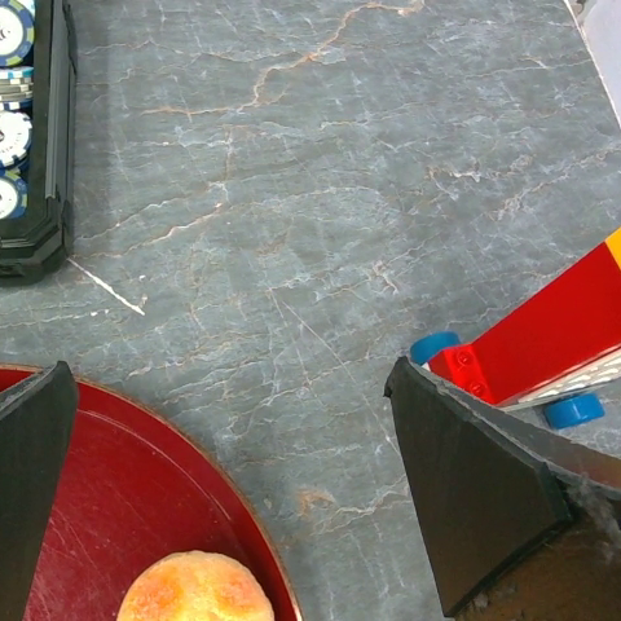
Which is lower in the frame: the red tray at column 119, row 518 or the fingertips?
In the frame, the red tray at column 119, row 518 appears lower than the fingertips.
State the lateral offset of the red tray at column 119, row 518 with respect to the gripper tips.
Something like 5.5 centimetres to the left.
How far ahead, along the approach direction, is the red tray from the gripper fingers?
Close to 1.0 centimetres.
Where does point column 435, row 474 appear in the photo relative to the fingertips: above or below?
In the photo, point column 435, row 474 is below the fingertips.
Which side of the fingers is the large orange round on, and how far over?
Best guess: 1.5 centimetres to the left.
